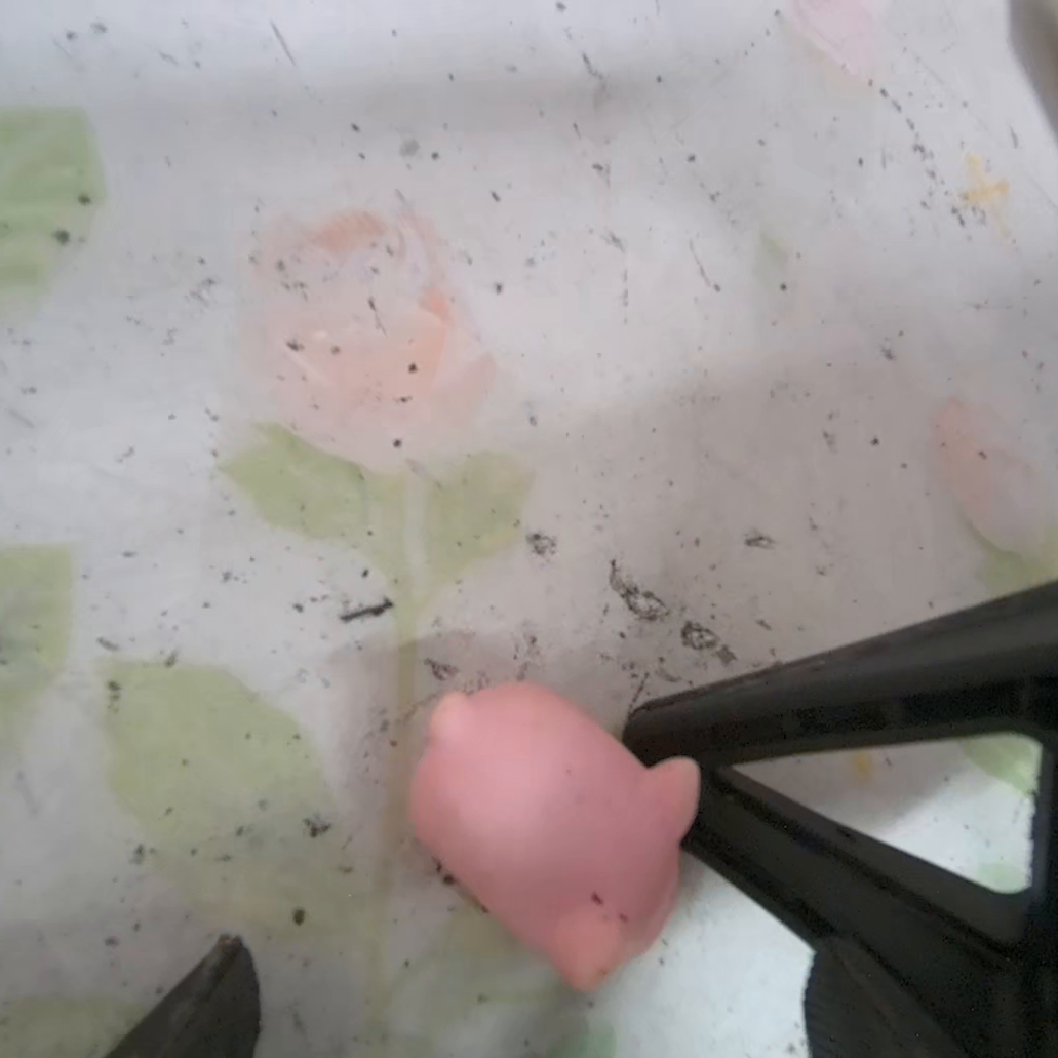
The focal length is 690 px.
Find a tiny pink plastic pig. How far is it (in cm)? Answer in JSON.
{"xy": [545, 818], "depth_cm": 9.5}
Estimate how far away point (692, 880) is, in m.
0.128
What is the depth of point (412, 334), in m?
0.130
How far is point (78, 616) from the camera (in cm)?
10.1
